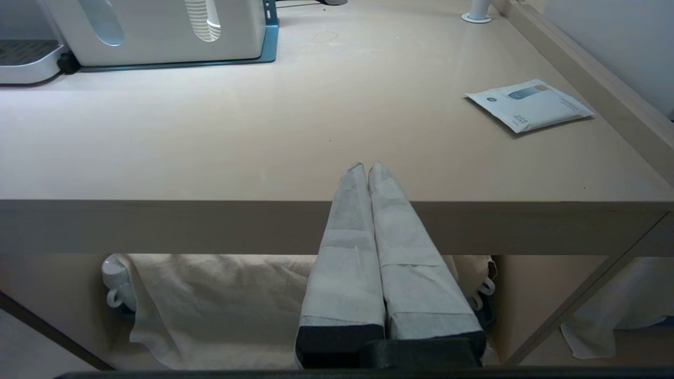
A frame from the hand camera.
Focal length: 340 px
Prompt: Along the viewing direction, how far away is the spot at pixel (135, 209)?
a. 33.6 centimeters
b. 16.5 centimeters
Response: a.

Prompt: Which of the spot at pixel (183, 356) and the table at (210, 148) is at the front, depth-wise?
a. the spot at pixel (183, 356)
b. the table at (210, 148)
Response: b.

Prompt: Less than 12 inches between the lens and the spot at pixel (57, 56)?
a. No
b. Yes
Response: a.

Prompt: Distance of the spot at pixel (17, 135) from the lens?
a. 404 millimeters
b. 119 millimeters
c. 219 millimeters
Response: a.

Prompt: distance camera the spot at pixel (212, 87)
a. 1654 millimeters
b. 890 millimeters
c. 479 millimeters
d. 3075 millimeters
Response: c.

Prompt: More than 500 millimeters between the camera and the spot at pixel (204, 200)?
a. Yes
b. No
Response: b.

